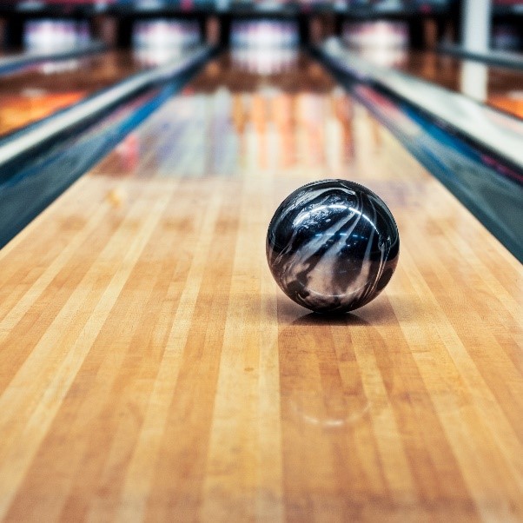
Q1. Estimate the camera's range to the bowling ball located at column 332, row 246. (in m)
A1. Approx. 2.206 m

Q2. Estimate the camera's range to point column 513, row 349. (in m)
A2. Approx. 2.145 m

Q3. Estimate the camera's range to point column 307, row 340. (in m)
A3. Approx. 2.189 m

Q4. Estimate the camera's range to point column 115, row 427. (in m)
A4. Approx. 1.866 m

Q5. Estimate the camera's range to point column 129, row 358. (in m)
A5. Approx. 2.115 m

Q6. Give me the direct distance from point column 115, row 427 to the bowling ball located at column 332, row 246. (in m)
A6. Approx. 0.523 m

